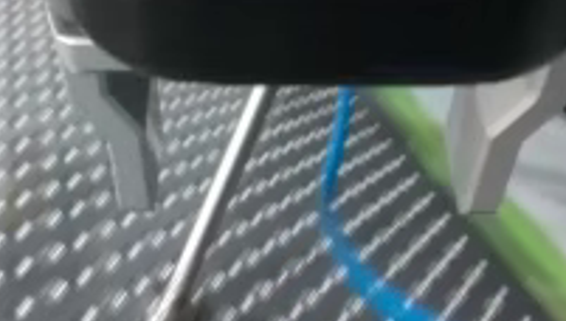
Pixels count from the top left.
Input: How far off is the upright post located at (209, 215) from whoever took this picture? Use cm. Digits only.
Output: 26.7
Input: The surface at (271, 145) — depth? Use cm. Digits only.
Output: 44.1
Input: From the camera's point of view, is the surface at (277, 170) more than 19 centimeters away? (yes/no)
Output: Yes.
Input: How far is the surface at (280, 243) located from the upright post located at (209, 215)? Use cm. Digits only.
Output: 9.2
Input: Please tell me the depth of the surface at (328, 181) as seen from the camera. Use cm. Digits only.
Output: 42.2
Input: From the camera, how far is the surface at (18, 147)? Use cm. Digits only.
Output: 33.7
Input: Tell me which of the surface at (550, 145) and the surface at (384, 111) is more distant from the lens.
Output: surface at (550, 145)
